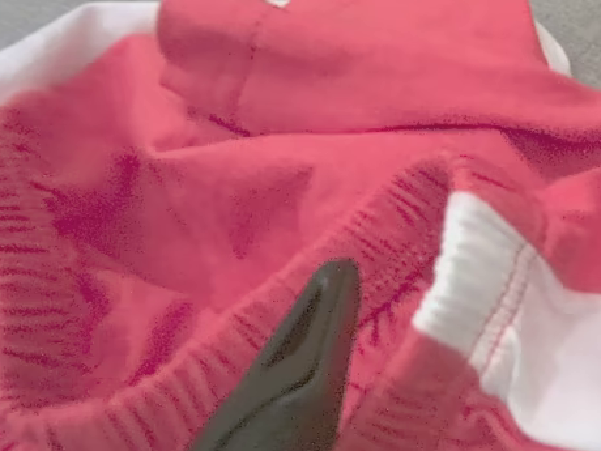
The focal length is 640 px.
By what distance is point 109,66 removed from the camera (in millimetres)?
179

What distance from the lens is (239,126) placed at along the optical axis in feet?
0.531

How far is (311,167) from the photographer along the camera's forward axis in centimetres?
14.5

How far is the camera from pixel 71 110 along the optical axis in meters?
0.172

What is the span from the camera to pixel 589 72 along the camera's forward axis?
0.677 feet

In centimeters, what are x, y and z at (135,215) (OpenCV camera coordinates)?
(-3.7, -0.2, 16.5)

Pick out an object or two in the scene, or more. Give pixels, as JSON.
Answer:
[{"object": "ribbed elastic waistband", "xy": [166, 395]}]

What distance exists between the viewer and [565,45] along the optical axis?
0.216 m

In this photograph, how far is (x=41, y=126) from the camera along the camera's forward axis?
0.551 ft

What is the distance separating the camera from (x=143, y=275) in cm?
16.2

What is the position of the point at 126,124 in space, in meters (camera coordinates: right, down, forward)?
(-0.041, -0.024, 0.172)
